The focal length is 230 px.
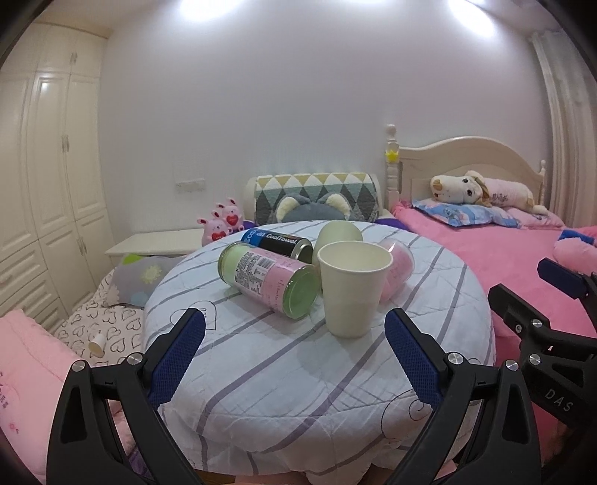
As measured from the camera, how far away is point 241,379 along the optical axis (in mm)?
175

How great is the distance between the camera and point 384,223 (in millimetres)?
1043

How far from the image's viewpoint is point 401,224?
1.00m

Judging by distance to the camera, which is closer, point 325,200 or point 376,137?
point 325,200

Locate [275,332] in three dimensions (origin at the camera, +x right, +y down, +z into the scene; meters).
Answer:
(-0.020, 0.094, 0.234)

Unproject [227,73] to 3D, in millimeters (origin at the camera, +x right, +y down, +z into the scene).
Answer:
(-401, -1047, 1075)

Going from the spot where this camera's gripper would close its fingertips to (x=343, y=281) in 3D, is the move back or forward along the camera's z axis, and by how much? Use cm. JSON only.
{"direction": "forward", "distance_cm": 6.0}

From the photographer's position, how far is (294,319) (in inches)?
9.98

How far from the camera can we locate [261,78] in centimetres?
108.7

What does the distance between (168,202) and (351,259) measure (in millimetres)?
1557

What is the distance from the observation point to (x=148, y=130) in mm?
1232

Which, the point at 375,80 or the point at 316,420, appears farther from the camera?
the point at 375,80

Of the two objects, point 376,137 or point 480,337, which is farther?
point 376,137

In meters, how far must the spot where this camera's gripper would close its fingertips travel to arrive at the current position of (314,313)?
0.14

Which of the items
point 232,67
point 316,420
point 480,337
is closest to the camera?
point 316,420

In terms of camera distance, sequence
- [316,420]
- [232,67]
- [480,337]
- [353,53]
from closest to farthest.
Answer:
[316,420] → [480,337] → [353,53] → [232,67]

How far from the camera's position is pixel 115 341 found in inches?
27.43

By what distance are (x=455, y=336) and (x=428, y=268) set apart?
0.16 m

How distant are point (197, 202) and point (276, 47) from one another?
3.702 feet

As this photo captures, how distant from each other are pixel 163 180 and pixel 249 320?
1510 mm

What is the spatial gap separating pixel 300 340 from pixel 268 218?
998mm

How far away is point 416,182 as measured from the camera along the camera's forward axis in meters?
1.23

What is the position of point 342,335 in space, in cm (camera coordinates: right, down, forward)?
(5.1, 9.4, 22.0)

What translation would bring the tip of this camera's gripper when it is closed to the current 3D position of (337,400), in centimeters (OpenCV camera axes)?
(3.5, 9.0, 2.1)

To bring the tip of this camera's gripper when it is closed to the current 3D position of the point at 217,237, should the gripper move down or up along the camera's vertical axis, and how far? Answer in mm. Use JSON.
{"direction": "up", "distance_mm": 60}

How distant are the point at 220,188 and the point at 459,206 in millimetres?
1418

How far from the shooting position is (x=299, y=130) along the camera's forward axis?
1210 millimetres
